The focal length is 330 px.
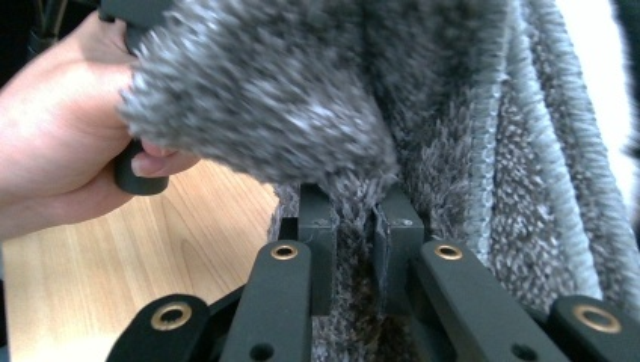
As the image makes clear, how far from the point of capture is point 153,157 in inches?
5.47

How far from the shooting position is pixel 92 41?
0.11m

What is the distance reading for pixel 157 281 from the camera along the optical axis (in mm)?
231

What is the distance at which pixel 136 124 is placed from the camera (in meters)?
0.10

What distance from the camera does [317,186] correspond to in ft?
0.29

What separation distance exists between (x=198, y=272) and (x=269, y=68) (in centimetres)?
19.7

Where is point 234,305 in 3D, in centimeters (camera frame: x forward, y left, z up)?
(6.6, 1.7, -2.5)

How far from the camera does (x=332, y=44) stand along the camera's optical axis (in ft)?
0.25

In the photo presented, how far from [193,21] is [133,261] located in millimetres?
227

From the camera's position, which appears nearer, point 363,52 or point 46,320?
point 363,52

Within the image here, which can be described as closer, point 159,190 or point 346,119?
point 346,119

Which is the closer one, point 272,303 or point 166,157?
point 272,303

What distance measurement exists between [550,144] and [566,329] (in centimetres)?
7.5

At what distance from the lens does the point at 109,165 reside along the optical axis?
144mm

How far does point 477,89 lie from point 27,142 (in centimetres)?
14.6

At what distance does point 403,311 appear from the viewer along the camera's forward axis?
7.8 centimetres

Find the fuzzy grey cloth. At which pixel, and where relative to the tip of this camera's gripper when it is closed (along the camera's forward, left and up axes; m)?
(317, 97), offset (-0.036, 0.009, 0.026)

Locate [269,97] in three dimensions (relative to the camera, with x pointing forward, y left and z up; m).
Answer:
(0.074, 0.011, 0.019)
